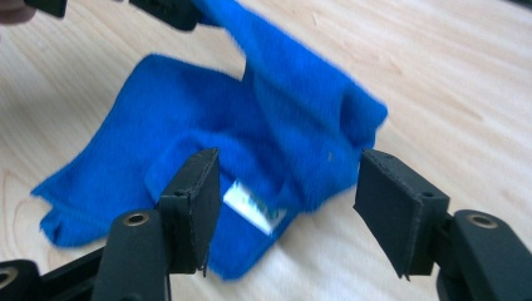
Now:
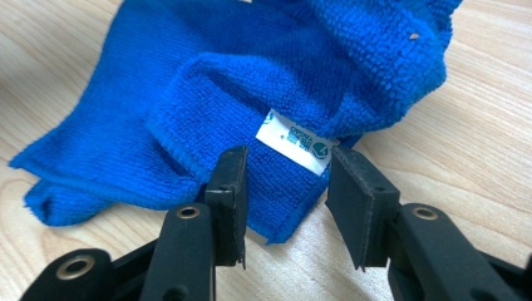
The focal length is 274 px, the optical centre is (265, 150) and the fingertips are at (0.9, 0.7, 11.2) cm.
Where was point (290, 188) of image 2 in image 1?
[244, 242]
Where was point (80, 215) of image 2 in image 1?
[83, 238]
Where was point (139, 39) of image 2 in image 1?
[148, 96]
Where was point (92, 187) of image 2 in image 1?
[94, 220]
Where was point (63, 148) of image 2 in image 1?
[74, 183]
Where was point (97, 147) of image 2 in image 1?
[103, 187]
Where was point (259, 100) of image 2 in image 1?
[229, 171]
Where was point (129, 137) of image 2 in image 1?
[129, 183]
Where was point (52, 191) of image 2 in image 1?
[62, 219]
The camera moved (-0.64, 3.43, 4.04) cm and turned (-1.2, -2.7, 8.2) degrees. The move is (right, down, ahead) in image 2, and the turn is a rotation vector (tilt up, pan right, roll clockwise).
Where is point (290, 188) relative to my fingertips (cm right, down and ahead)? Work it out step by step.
Same point in image 1: (244, 242)
Lens distortion: small
With the camera's turn undone = (244, 242) rotated by (1.2, 2.7, -8.2) degrees = (270, 237)
Parallax in y = 237 - 188 = 49 px
Pixels from centre = 237 - 150 = 87 px
Depth = (focal length * move down - pixels from centre * move ahead) / parallax = (274 * 3.43 - 87 * 4.04) / 49 = (939.82 - 351.48) / 49 = 588.34 / 49 = 12.0 cm
Right of the camera = (x - centre x) * depth / focal length = (290 - 265) * 12.0 / 274 = 1.1 cm
Down from the camera = (y - centre y) * depth / focal length = (188 - 150) * 12.0 / 274 = 1.7 cm
From the fingertips = (right, down, depth) - fingertips = (1.1, 1.7, 12.0) - (0.9, 0.7, 11.2) = (0.2, 1.0, 0.8) cm
If I closed now, would that point be between the fingertips? maybe
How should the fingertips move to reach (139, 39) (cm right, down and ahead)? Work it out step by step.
Same point in image 1: (148, 96)
Lens distortion: small
With the camera's turn undone = (148, 96) rotated by (1.2, 2.7, -8.2) degrees = (156, 107)
Parallax in y = 107 - 39 = 68 px
Pixels from centre = 107 - 150 = -43 px
Depth = (focal length * move down - pixels from centre * move ahead) / parallax = (274 * 3.43 - (-43) * 4.04) / 68 = (939.82 - (-173.72)) / 68 = 1113.54 / 68 = 16.4 cm
Right of the camera = (x - centre x) * depth / focal length = (139 - 265) * 16.4 / 274 = -7.5 cm
Down from the camera = (y - centre y) * depth / focal length = (39 - 150) * 16.4 / 274 = -6.6 cm
From the fingertips = (right, down, depth) - fingertips = (-7.5, -6.6, 16.4) - (0.9, 0.7, 11.2) = (-8.4, -7.3, 5.2) cm
If I closed now, would that point be between the fingertips? no
